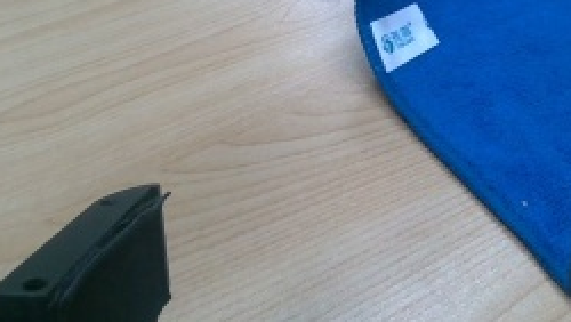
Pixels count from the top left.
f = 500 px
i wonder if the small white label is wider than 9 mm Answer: yes
